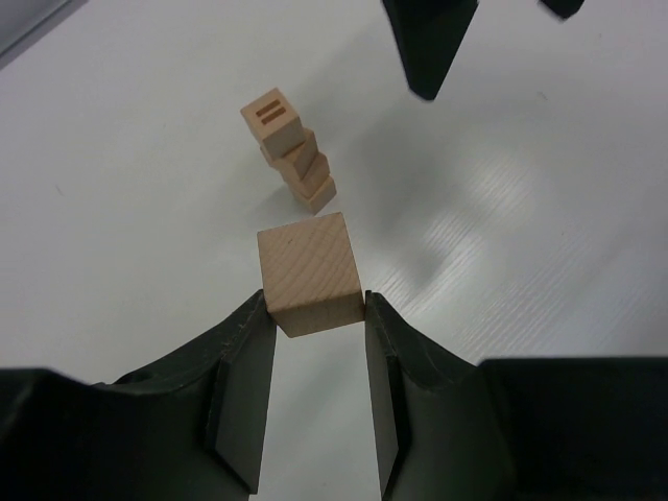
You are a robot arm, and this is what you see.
How far away from the viewer does the surface at [13, 340] sit?
Answer: about 369 mm
Say which is more distant from the camera: the surface at [502, 216] or the surface at [382, 425].
Answer: the surface at [502, 216]
Is it the surface at [645, 426] or the surface at [334, 401] that's closer to the camera?
Answer: the surface at [645, 426]
For the surface at [348, 453] and the surface at [616, 106], which is farther from the camera?
Answer: the surface at [616, 106]
